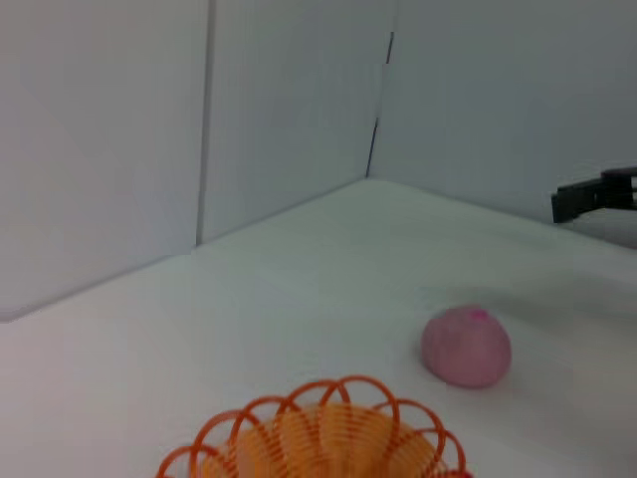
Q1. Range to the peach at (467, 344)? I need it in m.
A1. About 0.436m

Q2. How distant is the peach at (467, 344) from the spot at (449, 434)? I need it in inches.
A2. About 4.2in

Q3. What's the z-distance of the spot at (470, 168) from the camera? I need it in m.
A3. About 0.866m

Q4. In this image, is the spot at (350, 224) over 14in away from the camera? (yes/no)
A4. Yes

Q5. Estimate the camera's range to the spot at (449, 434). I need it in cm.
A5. About 34.1cm

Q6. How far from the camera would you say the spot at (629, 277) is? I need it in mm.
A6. About 702mm

